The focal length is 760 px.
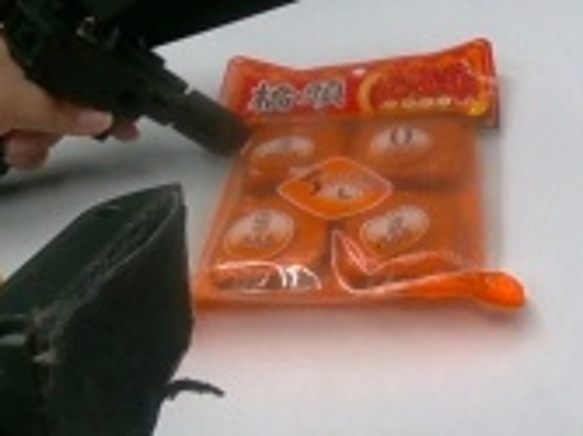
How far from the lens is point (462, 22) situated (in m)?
0.60

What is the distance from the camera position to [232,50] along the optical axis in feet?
2.03

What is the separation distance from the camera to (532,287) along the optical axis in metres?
0.35

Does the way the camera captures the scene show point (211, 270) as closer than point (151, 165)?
Yes

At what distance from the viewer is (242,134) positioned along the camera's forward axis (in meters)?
0.47

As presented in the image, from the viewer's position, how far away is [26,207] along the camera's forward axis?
48.0 centimetres

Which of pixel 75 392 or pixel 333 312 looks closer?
pixel 75 392

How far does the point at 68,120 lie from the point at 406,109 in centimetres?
19.9

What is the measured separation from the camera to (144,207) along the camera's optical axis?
0.09m

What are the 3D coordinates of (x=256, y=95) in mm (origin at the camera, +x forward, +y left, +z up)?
(531, 22, 85)

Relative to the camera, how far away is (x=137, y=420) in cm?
8.5

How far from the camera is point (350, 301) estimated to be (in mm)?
351

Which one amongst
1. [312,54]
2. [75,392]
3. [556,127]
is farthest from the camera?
[312,54]

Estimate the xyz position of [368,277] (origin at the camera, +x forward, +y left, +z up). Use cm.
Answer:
(35.1, -3.6, -2.7)

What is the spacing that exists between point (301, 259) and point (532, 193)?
0.461 ft

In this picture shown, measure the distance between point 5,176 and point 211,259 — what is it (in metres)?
0.20

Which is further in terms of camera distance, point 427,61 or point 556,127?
point 427,61

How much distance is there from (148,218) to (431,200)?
31.0cm

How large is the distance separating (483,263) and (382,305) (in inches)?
2.06

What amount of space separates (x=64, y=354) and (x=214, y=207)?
1.234 ft

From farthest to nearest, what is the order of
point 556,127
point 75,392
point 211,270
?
point 556,127 > point 211,270 > point 75,392

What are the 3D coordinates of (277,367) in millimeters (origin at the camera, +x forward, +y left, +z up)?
(342, 5, -66)

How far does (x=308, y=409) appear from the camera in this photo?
0.32 meters
